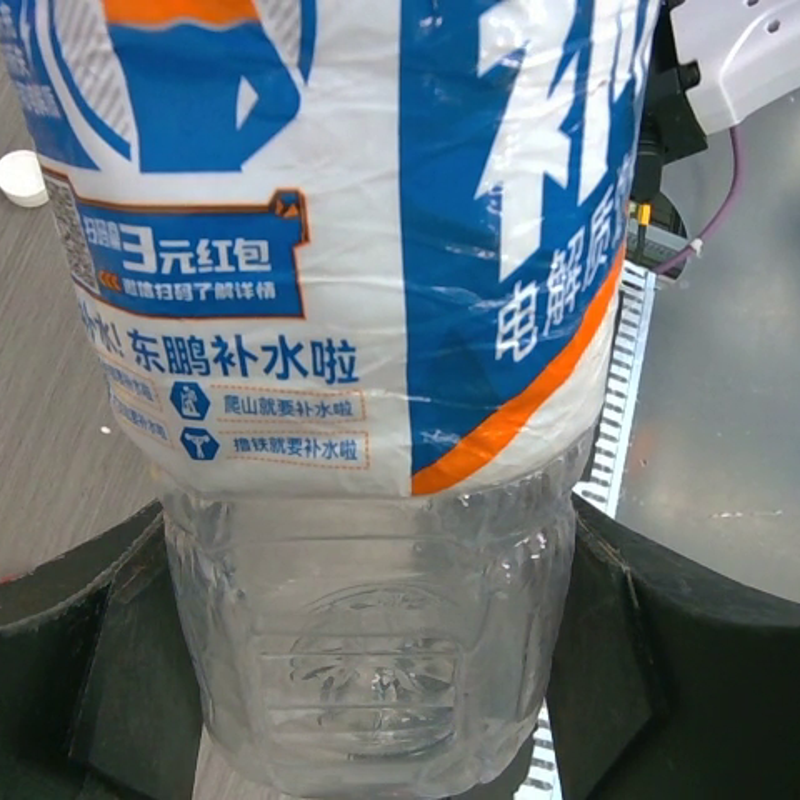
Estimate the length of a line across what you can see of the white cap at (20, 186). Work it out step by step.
True size ≈ 3.4 cm
Edges: (11, 152), (27, 208)
Size in pixels = √((27 - 11)² + (208 - 152)²) = 58 px
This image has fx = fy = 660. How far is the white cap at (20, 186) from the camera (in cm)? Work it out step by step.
Distance = focal length · true size / size in pixels = 660 · 3.4 / 58 = 38.7 cm
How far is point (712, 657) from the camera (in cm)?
6.1
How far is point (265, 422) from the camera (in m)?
0.069
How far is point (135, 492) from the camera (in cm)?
36.9
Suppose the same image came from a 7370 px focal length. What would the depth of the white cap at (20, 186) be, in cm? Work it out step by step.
Distance = focal length · true size / size in pixels = 7370 · 3.4 / 58 = 432.0 cm
